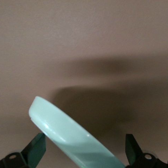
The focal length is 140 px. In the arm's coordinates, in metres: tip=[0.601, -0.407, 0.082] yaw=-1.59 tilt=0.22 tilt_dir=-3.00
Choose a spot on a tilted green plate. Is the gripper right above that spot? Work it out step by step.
Tilted green plate: at (68, 136)
Where the gripper would land: (87, 107)
Gap right in the picture ≈ -0.013 m
Gap up in the picture ≈ 0.034 m, ignoring height (the point only appears below the landing spot because of the viewpoint)
Picture right, in the arm's axes = (cos(yaw), sin(yaw)) = (cos(-1.59), sin(-1.59)) = (-0.019, -1.000)
Picture up, in the arm's axes = (-sin(yaw), cos(yaw)) = (1.000, -0.019)
Move = gap right * picture right + gap up * picture up = -0.013 * (-0.019, -1.000) + 0.034 * (1.000, -0.019) = (0.034, 0.012) m
Goal = tip + move = (0.601, -0.407) + (0.034, 0.012) = (0.635, -0.395) m
Distance to move = sqrt(0.034^2 + 0.012^2) = 0.036 m
Lined up (within 0.02 m)? 0.036 >= 0.02, so no
